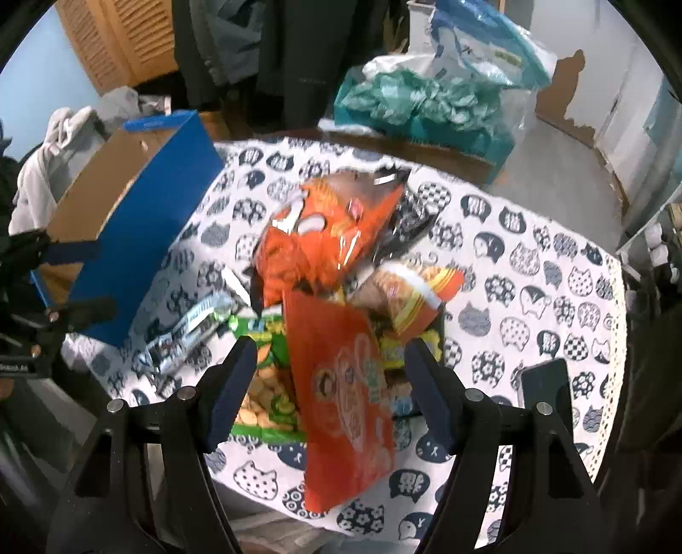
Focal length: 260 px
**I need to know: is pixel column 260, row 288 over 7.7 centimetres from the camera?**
yep

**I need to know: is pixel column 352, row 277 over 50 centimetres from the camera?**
nope

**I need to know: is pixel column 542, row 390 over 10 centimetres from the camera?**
yep

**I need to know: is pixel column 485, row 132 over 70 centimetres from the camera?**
nope

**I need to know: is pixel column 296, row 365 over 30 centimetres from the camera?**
nope

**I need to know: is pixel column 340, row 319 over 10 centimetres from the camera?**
yep

